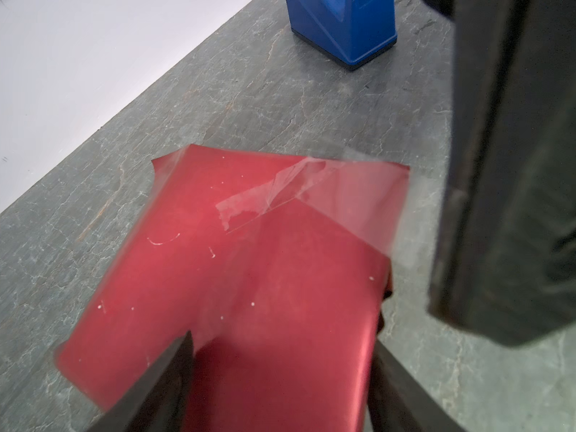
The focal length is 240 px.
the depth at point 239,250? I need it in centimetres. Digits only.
11.3

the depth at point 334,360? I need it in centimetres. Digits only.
8.2

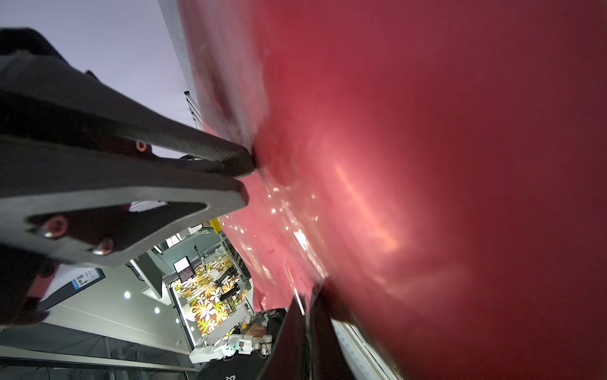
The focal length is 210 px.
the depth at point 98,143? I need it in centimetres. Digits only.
8.6

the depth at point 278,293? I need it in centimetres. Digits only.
14.7

